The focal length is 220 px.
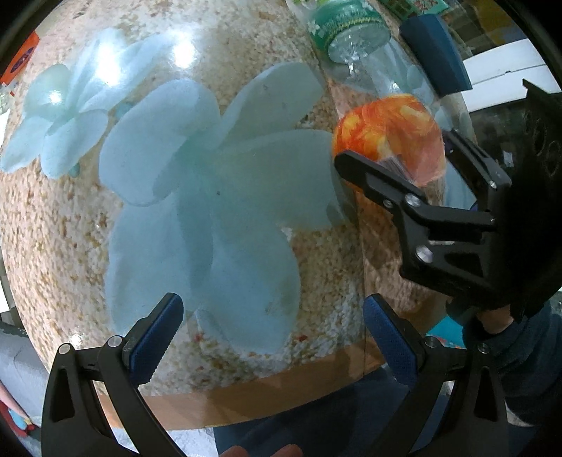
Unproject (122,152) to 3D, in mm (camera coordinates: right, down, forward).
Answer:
(-99, -52, 105)

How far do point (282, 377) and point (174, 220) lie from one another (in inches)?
5.71

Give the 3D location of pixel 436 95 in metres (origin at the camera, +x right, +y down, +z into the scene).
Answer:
(0.220, -0.190, 0.188)

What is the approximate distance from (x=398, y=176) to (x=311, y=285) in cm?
9.2

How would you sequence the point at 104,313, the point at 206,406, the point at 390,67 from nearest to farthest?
the point at 104,313 < the point at 206,406 < the point at 390,67

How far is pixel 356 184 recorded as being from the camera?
0.12 metres

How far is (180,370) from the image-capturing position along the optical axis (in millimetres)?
125

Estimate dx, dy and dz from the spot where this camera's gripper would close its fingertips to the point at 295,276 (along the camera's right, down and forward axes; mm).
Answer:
(13, -6, 14)

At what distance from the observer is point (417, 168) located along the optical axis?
0.10 meters

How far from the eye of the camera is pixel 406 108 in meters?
0.09

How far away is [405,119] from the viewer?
89 mm

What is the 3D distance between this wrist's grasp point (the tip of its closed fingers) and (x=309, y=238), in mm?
41

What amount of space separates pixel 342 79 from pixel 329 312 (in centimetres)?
19.3

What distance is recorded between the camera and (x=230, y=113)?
0.404 feet

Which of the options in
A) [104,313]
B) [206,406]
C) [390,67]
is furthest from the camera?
[390,67]

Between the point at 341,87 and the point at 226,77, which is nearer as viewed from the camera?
the point at 226,77

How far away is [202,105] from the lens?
117mm

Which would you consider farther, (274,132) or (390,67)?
(390,67)

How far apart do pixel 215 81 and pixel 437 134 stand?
0.15 meters

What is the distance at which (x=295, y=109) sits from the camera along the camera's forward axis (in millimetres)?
135

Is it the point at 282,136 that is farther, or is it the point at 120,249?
the point at 282,136

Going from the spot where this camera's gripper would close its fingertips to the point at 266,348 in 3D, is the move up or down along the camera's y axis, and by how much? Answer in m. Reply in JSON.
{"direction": "down", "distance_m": 0.050}

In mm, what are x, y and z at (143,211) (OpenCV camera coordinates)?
(-81, -14, 113)

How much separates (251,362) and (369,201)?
153 millimetres

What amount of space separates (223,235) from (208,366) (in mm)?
99

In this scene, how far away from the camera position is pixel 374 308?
94 mm

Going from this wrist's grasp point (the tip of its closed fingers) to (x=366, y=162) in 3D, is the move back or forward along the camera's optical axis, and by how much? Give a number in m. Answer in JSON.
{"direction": "back", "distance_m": 0.029}
